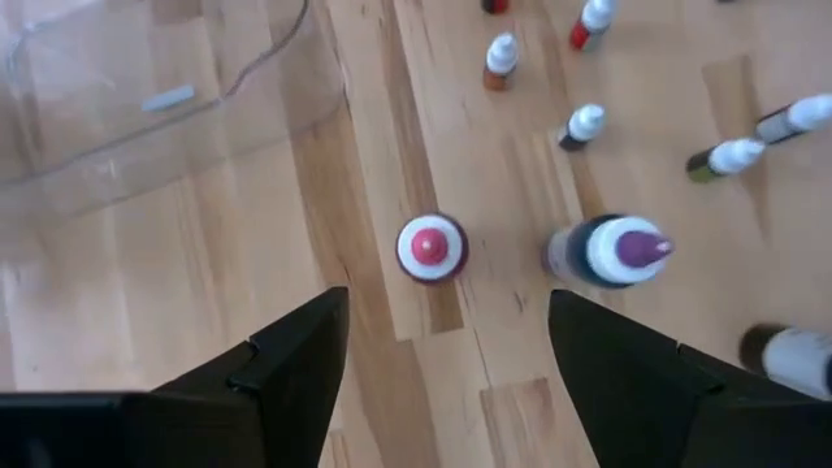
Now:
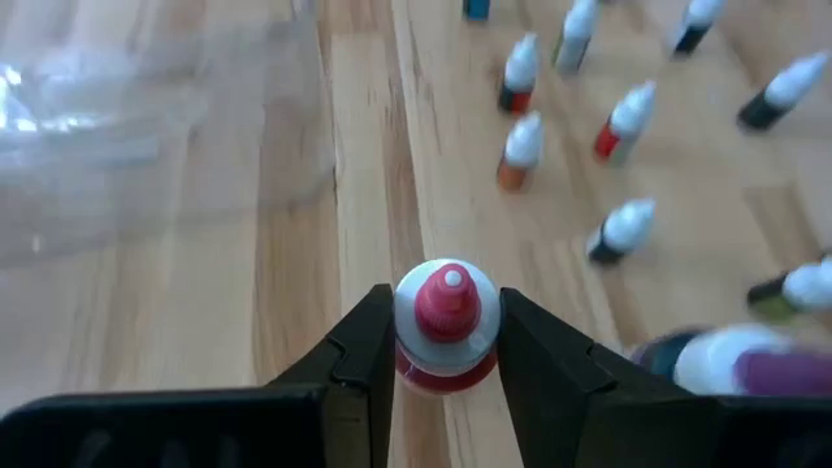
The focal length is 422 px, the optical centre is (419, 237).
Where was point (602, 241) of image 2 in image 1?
[568, 134]
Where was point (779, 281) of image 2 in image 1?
[706, 154]
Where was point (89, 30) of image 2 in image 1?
out of view
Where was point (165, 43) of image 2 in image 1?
out of view
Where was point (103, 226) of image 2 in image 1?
[174, 162]
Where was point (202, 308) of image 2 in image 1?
[267, 217]
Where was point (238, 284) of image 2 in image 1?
[289, 196]
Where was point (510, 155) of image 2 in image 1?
[490, 65]
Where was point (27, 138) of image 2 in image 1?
[85, 91]
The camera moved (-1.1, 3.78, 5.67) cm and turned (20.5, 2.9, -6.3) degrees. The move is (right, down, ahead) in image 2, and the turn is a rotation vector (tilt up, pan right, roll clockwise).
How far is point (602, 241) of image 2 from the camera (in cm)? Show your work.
Same point in image 1: (568, 134)
Lens distortion: small
With the camera's turn undone = (568, 134) rotated by (-20.5, -2.9, 6.3) degrees = (544, 303)
Disparity in y = 303 - 241 = 62 px
Pixels from centre = 303 - 237 = 66 px
Depth = (focal length * move down - pixels from centre * move ahead) / disparity = (422 * 3.78 - 66 * 5.67) / 62 = (1595.16 - 374.22) / 62 = 1220.94 / 62 = 19.7 cm
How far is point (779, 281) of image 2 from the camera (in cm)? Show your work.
Same point in image 1: (706, 154)
Lens distortion: small
With the camera's turn undone = (706, 154) rotated by (-20.5, -2.9, 6.3) degrees = (677, 337)
Disparity in x = 677 - 779 = -102 px
Pixels from centre = 677 - 419 = 258 px
Depth = (focal length * move right - pixels from centre * move ahead) / disparity = (422 * (-1.1) - 258 * 5.67) / (-102) = (-464.2 - 1462.86) / (-102) = -1927.06 / (-102) = 18.9 cm
